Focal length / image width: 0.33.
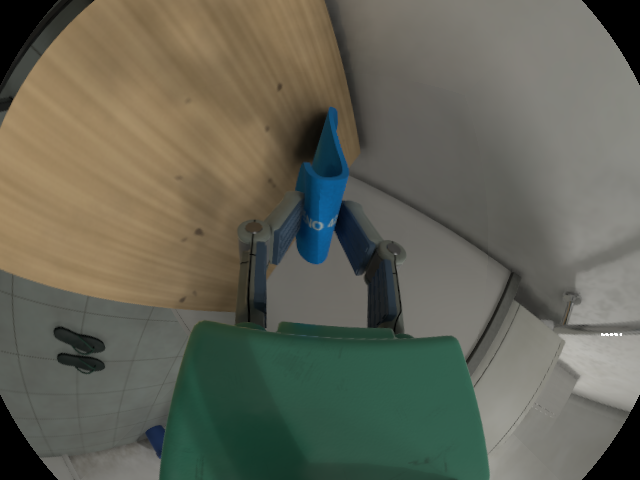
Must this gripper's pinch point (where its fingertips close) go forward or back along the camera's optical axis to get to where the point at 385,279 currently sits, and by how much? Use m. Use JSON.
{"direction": "back", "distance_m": 0.043}

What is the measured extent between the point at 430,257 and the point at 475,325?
16.6 centimetres

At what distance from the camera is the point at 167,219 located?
137mm

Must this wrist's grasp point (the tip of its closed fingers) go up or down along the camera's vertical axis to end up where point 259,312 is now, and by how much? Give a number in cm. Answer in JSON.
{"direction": "down", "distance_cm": 3.6}

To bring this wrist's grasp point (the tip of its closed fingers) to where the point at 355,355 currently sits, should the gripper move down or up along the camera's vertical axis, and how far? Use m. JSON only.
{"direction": "down", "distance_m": 0.037}

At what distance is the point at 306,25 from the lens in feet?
0.399

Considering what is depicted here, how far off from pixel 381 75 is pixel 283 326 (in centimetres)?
25.9

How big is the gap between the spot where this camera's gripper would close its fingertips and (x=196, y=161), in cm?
10.5

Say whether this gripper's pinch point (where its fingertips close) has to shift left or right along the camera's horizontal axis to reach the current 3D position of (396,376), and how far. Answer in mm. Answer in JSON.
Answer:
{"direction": "right", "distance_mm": 16}

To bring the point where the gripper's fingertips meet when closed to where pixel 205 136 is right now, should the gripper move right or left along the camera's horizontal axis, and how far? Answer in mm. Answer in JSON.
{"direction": "left", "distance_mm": 85}

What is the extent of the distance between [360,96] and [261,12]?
0.583 feet

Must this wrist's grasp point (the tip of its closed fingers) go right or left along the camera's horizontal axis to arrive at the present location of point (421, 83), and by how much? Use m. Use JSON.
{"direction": "right", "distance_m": 0.104}

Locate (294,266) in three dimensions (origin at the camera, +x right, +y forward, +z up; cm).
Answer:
(-5.3, 44.2, -5.5)

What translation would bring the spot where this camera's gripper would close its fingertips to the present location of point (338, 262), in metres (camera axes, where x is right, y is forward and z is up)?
(0.036, 0.294, -0.056)

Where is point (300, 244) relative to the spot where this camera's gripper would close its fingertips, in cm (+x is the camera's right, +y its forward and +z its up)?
(-1.3, 0.4, -1.4)

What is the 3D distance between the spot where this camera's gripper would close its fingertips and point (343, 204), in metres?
0.016

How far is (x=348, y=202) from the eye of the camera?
12.5 centimetres

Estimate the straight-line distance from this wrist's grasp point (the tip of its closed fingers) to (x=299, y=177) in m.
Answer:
0.038

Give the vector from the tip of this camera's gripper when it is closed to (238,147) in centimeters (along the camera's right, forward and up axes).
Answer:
(-6.9, 3.2, 6.6)

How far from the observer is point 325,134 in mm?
156
